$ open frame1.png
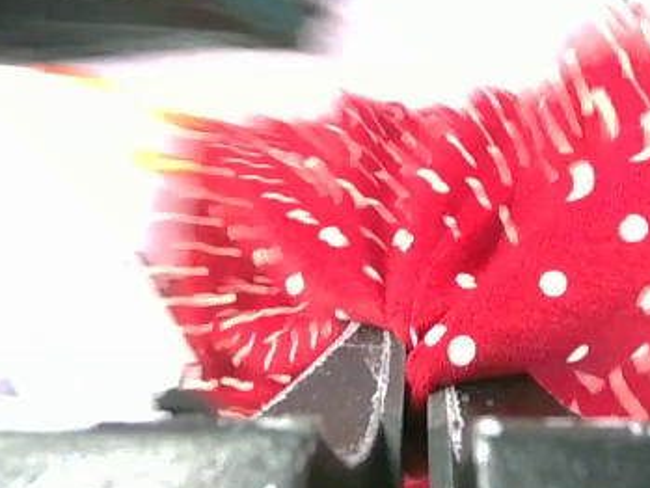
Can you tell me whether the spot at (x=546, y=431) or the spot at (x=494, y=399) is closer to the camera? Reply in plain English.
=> The spot at (x=546, y=431).
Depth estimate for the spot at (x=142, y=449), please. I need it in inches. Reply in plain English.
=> It's 1.4 inches away.
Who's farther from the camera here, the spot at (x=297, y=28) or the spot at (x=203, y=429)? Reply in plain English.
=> The spot at (x=297, y=28) is farther.
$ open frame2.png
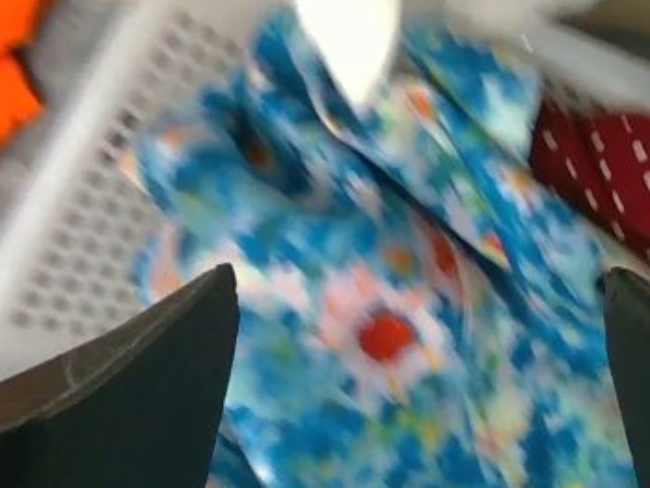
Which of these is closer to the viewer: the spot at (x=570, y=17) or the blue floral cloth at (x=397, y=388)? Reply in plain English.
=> Closer: the blue floral cloth at (x=397, y=388)
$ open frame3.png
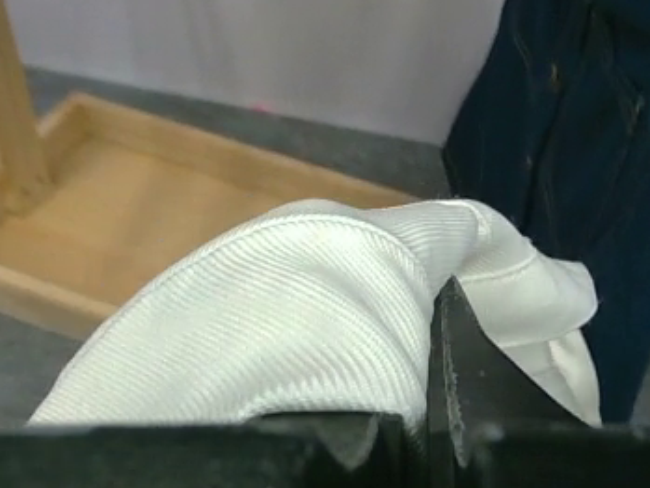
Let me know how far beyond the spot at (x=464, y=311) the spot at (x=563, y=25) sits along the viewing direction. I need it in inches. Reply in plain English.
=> Roughly 13.6 inches farther from the camera.
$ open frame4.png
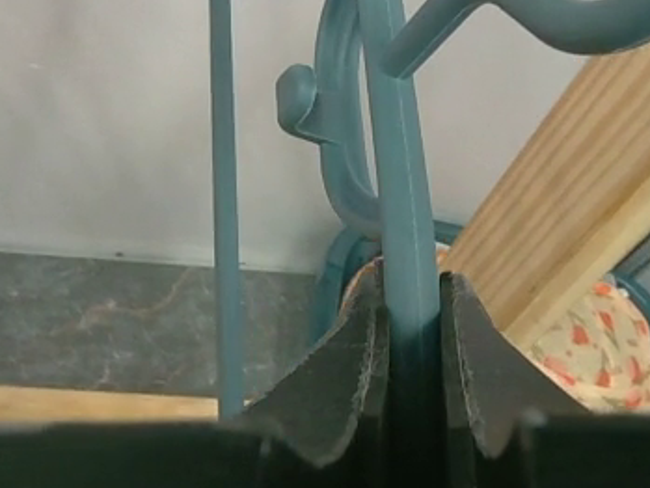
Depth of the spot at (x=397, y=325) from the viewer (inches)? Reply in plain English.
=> Around 4.5 inches.
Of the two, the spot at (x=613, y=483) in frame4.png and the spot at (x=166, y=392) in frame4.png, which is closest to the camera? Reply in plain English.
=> The spot at (x=613, y=483) in frame4.png is the nearer one.
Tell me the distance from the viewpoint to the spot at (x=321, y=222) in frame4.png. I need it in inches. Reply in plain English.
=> 26.7 inches, roughly.
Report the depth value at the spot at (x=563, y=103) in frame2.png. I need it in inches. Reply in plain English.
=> It's about 9.7 inches away.
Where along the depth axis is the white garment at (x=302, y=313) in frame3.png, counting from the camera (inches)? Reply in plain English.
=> It's about 4.0 inches away.
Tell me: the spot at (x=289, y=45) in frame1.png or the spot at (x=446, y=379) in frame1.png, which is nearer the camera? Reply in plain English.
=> the spot at (x=446, y=379) in frame1.png
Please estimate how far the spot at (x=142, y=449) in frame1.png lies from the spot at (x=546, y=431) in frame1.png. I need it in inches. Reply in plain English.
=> 0.8 inches
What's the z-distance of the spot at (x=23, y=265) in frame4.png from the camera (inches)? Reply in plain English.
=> That's 25.2 inches.
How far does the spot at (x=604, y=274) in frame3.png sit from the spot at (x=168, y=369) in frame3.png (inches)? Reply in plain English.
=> Just about 10.4 inches.
